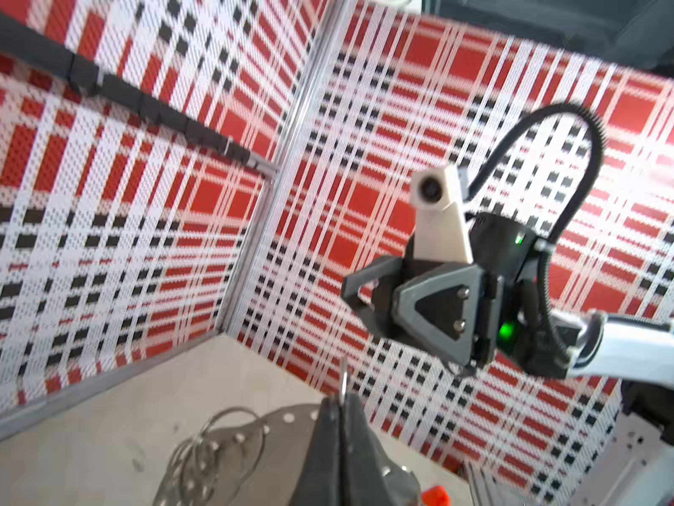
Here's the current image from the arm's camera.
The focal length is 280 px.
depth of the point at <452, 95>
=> 0.692 m
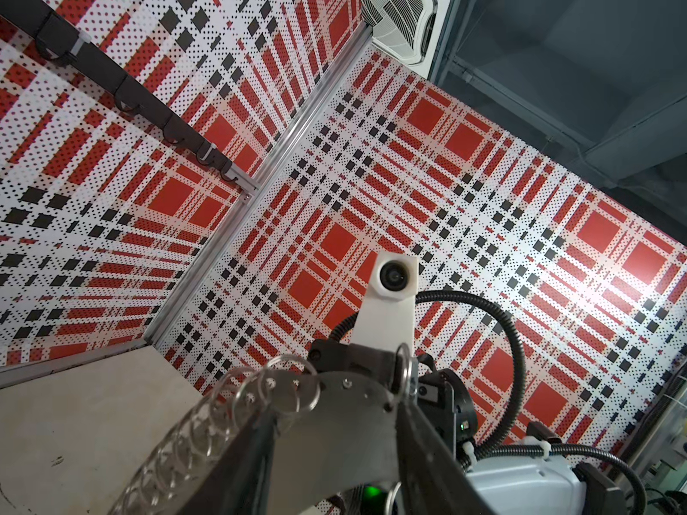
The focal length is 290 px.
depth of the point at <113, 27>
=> 0.320 m
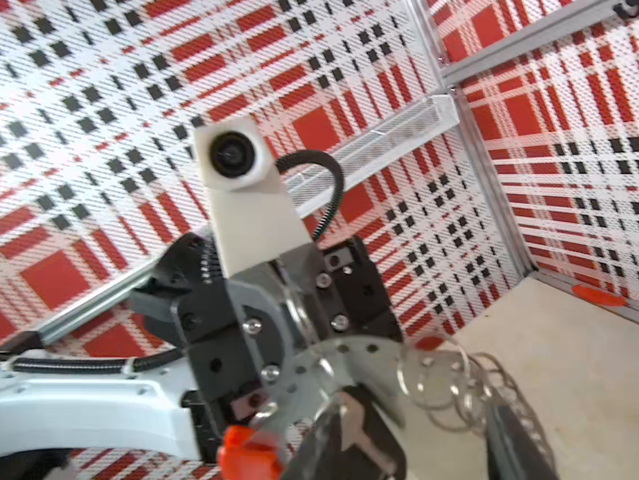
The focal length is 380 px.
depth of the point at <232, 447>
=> 0.142 m
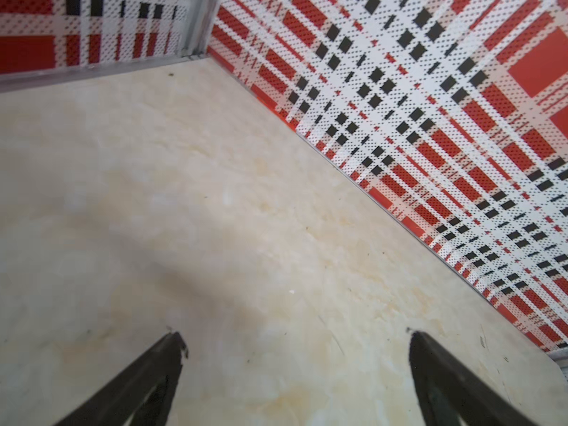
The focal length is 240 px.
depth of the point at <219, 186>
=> 0.305 m
